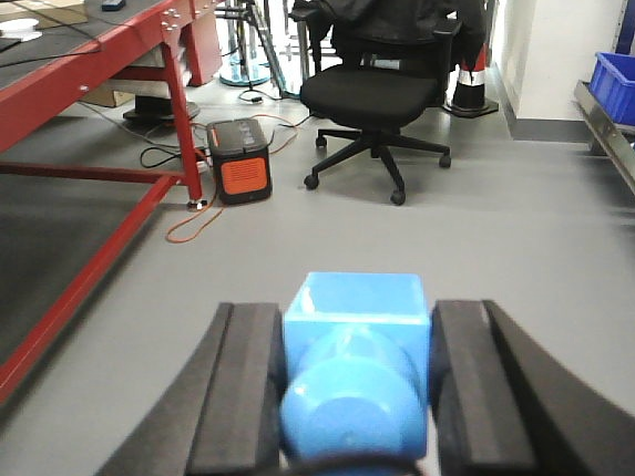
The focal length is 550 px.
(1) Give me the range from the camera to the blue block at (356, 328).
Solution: Estimated at 4.1 inches.
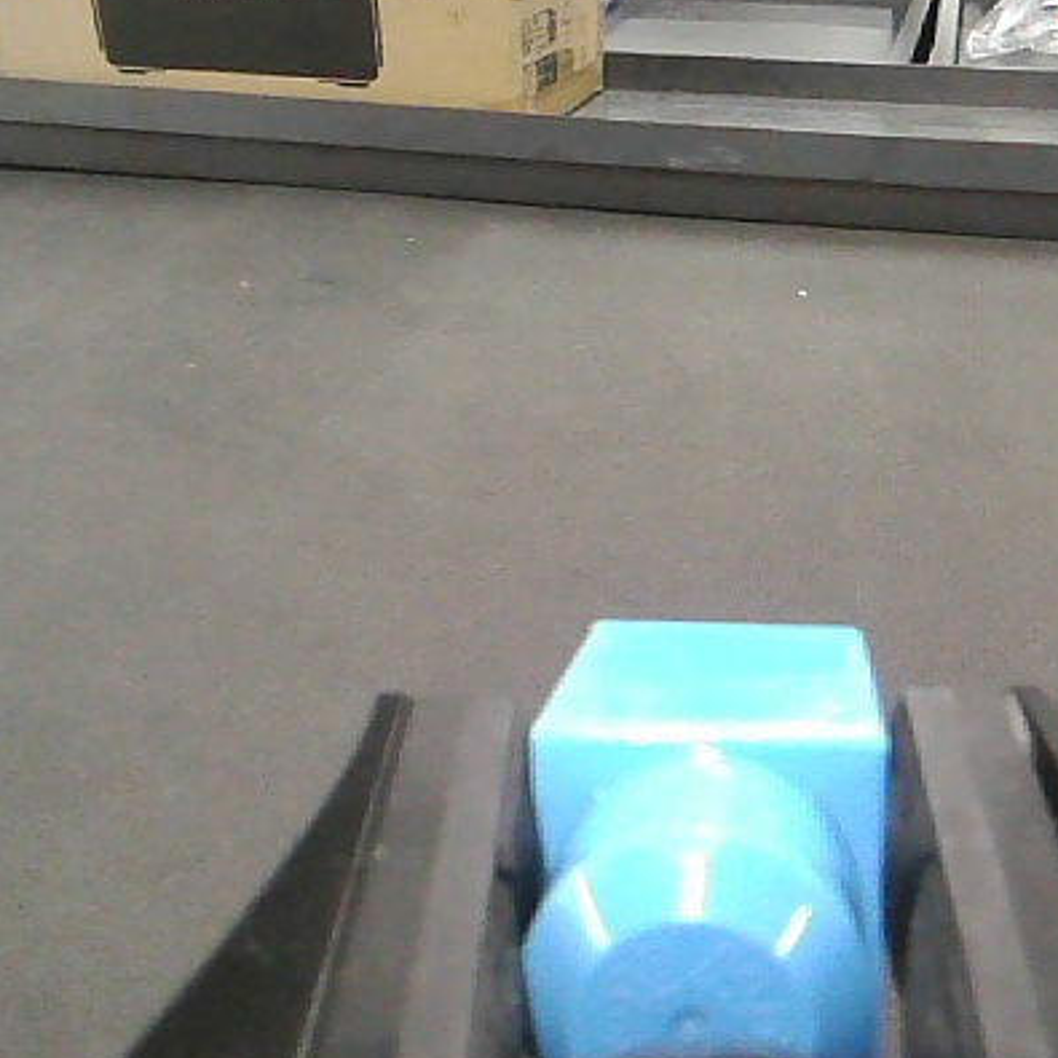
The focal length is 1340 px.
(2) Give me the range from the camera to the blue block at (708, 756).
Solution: Estimated at 4.2 inches.
